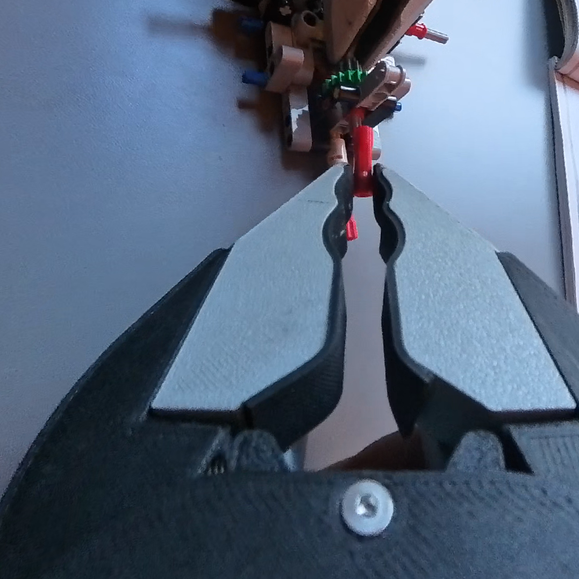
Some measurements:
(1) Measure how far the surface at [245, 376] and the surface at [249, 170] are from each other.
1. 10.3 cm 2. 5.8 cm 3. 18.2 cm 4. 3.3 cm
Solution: 1
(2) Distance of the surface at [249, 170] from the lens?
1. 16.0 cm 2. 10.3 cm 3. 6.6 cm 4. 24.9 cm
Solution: 1
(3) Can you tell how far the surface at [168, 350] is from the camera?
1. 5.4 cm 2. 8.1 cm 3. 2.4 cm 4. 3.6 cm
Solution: 2
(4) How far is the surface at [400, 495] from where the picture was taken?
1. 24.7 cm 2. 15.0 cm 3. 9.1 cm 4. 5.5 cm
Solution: 4
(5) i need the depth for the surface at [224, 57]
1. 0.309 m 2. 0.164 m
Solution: 2
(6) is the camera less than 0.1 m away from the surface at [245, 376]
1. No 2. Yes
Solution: 2
